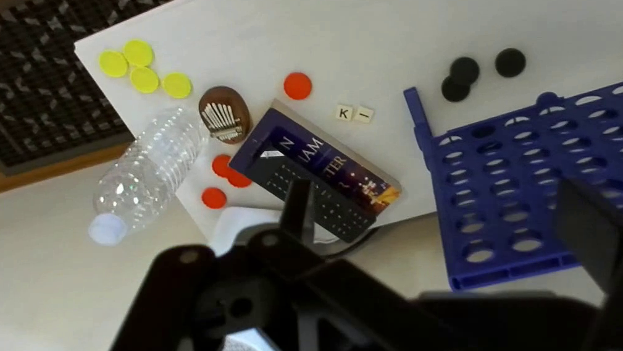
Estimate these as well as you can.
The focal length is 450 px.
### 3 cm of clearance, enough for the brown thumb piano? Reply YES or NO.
NO

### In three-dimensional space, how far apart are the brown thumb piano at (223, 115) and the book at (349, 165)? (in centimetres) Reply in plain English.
About 15.9 cm, straight-line.

